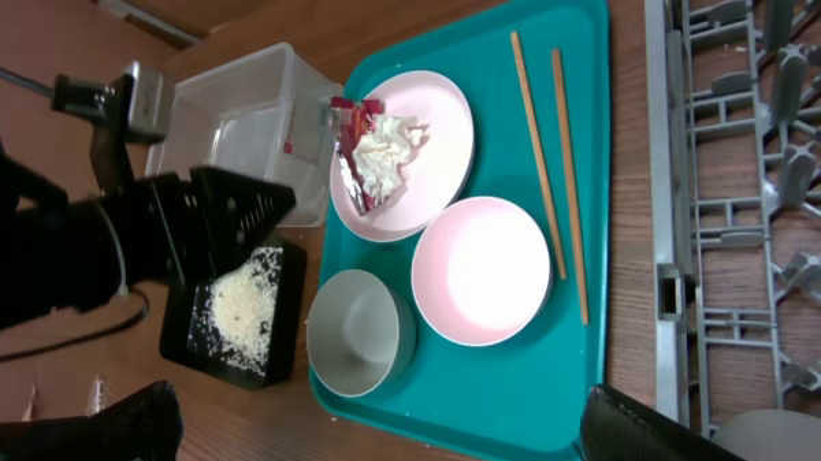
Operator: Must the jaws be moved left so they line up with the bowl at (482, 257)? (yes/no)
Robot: No
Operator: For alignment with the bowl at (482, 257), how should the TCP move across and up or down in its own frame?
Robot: 8.8 centimeters to the right, 10.0 centimeters down
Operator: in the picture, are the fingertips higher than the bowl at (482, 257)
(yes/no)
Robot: No
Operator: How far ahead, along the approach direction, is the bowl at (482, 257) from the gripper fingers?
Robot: About 27.7 centimeters
